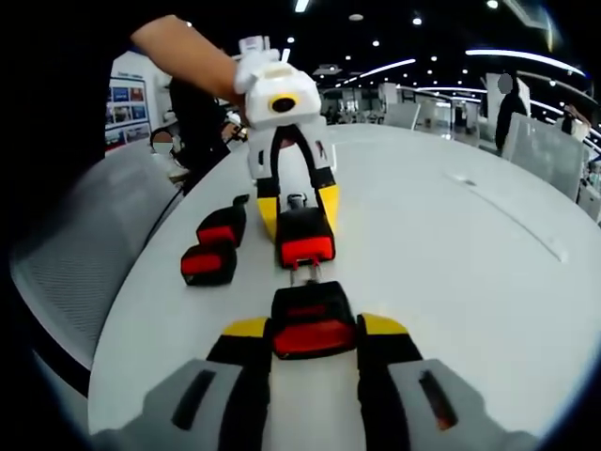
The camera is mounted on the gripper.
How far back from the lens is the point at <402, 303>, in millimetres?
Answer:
It's 133 mm away.
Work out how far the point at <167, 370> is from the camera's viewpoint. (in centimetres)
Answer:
Maybe 9.4 cm.
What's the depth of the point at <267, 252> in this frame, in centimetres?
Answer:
20.6 cm, roughly.
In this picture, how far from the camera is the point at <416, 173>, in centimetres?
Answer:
Roughly 36.3 cm from the viewpoint.
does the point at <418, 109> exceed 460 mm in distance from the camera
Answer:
Yes.
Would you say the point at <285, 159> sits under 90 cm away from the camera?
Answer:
Yes.
